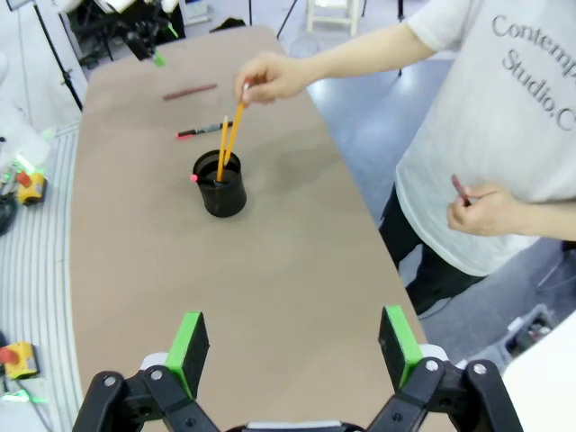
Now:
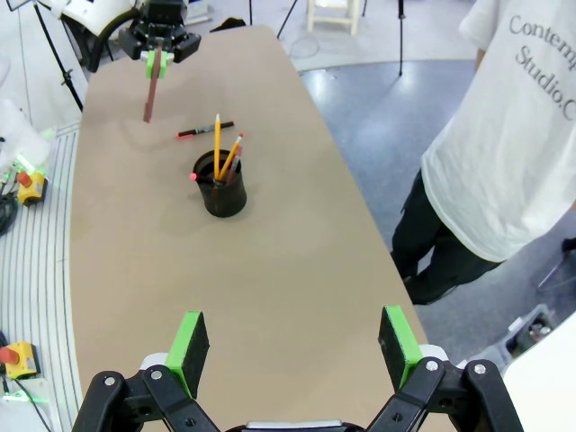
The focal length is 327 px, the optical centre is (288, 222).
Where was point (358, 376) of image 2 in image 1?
[358, 376]
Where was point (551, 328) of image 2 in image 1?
[550, 328]
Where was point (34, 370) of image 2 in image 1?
[34, 370]
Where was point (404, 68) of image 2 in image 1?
[404, 69]
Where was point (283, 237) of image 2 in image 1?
[282, 237]
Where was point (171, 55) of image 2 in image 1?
moved
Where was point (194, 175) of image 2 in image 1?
[195, 176]
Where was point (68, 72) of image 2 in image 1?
[68, 72]
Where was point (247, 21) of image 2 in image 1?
[247, 21]
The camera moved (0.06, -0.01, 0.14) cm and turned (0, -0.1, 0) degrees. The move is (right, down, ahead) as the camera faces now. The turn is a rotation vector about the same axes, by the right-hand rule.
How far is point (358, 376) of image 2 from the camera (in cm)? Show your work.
In image 1: (358, 376)
Lens distortion: too large to triangulate
Depth by eye ≈ 46.8 cm
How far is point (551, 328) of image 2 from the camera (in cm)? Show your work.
In image 1: (550, 328)
Lens distortion: too large to triangulate
Depth by eye ≈ 117.1 cm
